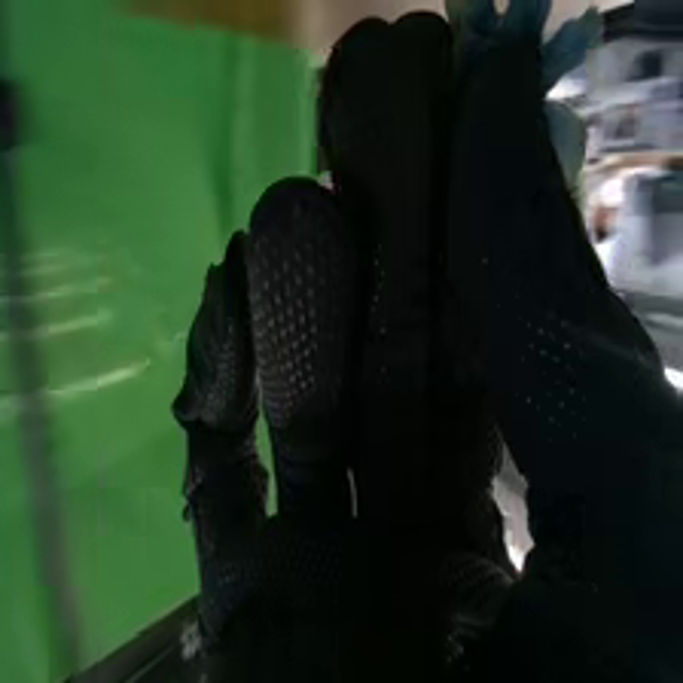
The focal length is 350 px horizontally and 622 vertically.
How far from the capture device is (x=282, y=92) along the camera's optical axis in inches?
48.12

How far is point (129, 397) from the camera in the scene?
1123 millimetres

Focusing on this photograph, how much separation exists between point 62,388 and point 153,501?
0.359 meters

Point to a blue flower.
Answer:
(568,53)

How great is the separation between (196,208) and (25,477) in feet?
2.156

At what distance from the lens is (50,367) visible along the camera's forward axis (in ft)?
3.230

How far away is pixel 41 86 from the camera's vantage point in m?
0.883

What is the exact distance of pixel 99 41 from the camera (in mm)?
922

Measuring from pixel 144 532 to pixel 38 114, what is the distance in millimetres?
792

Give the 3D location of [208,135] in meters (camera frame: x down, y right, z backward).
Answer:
(-0.371, -0.441, -1.112)

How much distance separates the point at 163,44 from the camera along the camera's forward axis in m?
0.993

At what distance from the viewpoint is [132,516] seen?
1.182 m

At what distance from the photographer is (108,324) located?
1.055 metres

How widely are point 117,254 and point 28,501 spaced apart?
0.480m

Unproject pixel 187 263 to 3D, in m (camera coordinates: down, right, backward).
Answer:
(-0.142, -0.529, -1.155)
